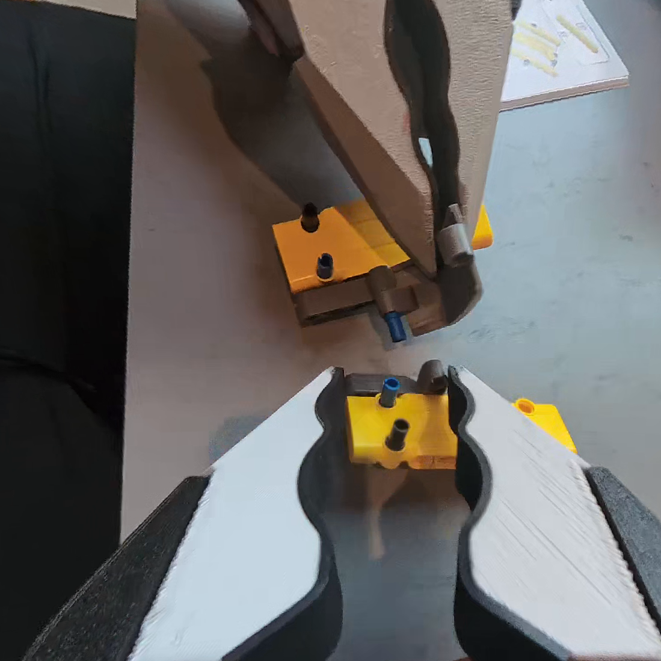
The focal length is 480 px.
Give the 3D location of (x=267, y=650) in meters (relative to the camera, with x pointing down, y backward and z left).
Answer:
(0.043, -0.059, 0.009)

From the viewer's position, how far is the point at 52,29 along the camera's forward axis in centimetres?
38.1

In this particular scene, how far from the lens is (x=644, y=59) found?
9.66 inches

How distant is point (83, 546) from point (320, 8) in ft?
0.767

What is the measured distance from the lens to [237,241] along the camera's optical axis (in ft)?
0.625

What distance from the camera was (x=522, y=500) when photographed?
80mm

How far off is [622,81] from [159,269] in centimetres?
22.4

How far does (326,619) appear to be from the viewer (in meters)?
0.066

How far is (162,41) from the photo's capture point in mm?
233

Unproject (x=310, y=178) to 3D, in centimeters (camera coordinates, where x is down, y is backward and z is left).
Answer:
(-5.5, -20.5, 0.6)

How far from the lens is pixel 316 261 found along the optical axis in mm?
167

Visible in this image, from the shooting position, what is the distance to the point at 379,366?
0.168 m

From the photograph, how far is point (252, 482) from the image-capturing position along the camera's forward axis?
9.1cm

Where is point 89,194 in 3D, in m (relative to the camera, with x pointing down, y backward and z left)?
(-0.077, -0.347, 0.144)
